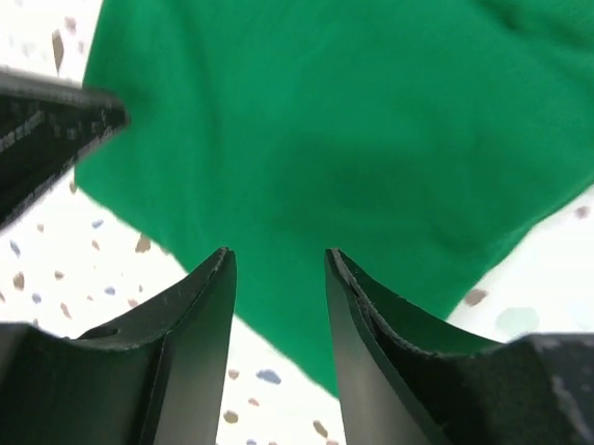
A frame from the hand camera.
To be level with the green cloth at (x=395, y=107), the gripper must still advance 5 centimetres.
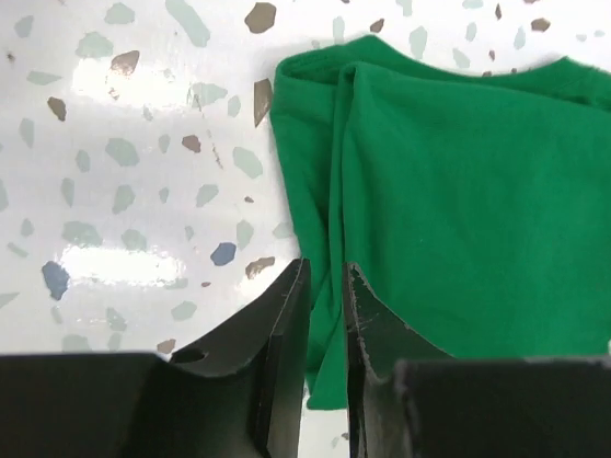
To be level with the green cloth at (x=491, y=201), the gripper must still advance 8 centimetres.
